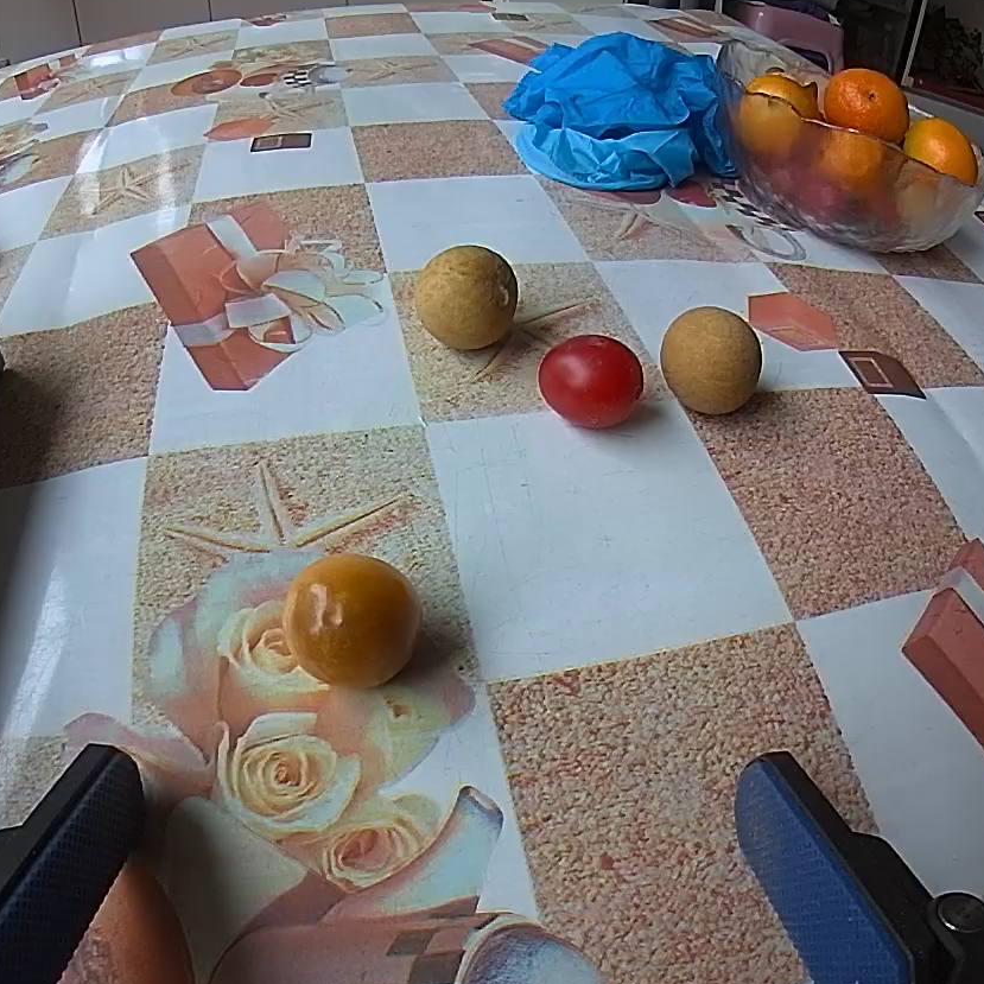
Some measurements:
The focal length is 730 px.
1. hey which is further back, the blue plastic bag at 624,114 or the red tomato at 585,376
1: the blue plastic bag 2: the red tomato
1
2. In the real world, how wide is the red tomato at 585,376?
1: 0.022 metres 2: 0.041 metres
1
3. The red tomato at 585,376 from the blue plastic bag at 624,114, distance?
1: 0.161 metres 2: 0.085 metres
1
